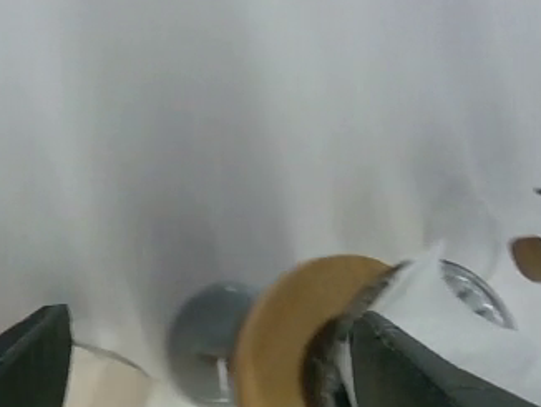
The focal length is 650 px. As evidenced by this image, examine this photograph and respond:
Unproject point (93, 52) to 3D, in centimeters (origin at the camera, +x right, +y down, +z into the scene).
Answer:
(-11.6, -9.9, 42.3)

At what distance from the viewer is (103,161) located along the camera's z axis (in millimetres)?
417

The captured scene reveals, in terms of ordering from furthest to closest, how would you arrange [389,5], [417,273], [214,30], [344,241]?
1. [389,5]
2. [344,241]
3. [214,30]
4. [417,273]

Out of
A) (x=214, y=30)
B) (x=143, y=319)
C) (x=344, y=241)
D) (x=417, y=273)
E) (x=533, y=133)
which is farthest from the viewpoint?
(x=533, y=133)

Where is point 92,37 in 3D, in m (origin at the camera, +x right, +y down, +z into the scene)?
(-0.118, -0.109, 0.424)

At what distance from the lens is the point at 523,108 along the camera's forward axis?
619 millimetres

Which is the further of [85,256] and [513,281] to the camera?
[513,281]

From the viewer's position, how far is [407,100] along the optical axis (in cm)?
55.2

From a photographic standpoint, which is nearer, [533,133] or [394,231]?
[394,231]

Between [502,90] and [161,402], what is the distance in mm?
408

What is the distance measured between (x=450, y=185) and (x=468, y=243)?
0.05 metres

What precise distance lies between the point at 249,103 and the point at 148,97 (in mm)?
78

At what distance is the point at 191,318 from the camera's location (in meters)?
0.43

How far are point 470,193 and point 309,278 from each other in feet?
0.98

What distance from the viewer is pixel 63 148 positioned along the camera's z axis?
1.328ft

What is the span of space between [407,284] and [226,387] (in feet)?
0.77

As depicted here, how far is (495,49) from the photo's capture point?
610 millimetres

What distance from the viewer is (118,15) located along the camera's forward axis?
0.43 meters

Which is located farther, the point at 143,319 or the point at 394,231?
the point at 394,231

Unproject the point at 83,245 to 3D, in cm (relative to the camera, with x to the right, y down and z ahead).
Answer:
(-11.9, 2.6, 40.4)

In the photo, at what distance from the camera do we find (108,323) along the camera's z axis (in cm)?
40.5

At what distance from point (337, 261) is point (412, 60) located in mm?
284

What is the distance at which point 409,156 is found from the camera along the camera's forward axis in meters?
0.55
